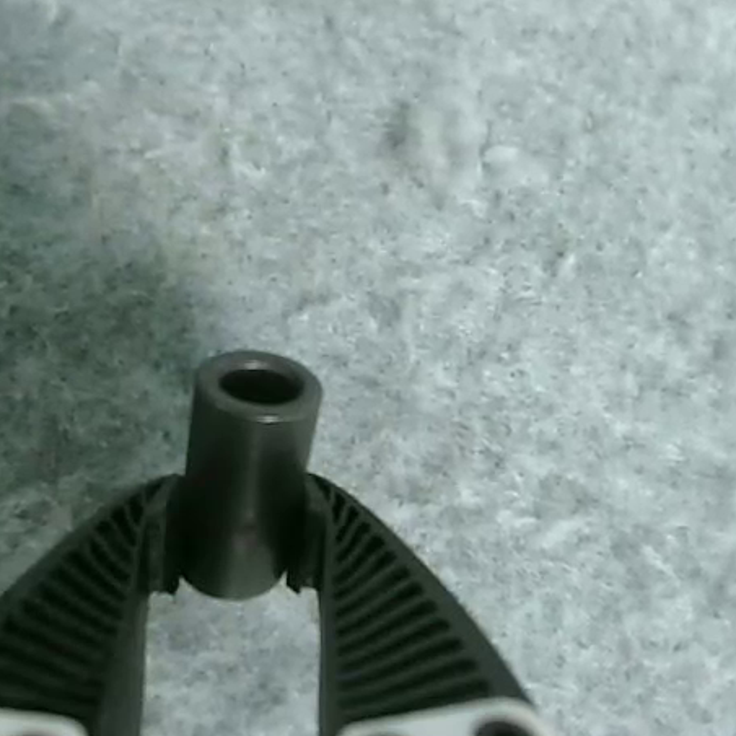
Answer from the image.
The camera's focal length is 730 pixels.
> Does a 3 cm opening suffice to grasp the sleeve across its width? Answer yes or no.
Yes.
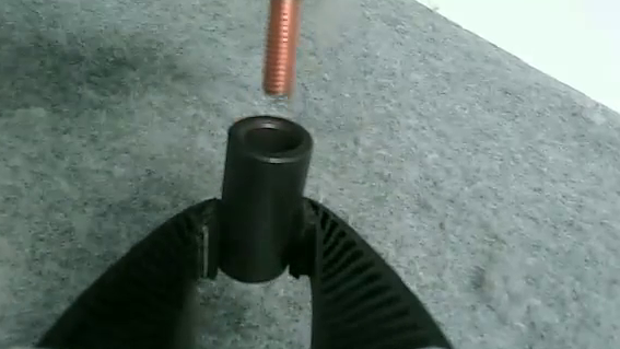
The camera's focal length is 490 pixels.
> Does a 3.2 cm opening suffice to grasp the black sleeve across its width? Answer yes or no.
Yes.
